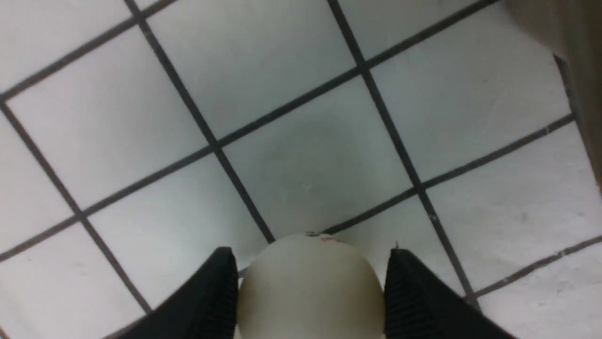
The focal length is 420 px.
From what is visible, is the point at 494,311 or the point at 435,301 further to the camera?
the point at 494,311

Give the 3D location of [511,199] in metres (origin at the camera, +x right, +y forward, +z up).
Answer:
(0.062, 0.126, -0.007)

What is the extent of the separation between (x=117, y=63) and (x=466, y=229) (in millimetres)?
111

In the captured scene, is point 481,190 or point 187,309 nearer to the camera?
point 187,309

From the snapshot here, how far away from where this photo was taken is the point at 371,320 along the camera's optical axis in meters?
0.103

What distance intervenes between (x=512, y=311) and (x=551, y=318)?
0.51 inches

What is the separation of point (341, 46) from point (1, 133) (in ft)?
0.327

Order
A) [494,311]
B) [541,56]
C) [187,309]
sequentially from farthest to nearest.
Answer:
1. [494,311]
2. [541,56]
3. [187,309]

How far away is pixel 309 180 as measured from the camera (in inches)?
4.93

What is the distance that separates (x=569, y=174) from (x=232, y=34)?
0.340 ft

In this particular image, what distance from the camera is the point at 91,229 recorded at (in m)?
0.130

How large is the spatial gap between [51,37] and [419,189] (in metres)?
0.111

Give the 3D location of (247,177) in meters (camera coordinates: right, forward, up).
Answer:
(-0.016, 0.125, -0.001)

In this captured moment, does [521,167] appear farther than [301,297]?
Yes

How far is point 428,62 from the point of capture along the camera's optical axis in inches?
4.56

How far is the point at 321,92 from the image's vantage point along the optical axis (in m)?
0.119

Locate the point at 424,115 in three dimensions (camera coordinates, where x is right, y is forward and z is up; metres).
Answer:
(0.034, 0.120, 0.017)

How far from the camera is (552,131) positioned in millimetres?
121

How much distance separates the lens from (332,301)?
99mm

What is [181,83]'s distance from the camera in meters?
0.118

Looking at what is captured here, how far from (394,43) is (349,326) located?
74mm

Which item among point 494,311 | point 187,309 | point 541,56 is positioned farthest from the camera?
point 494,311

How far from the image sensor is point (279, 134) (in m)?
0.122
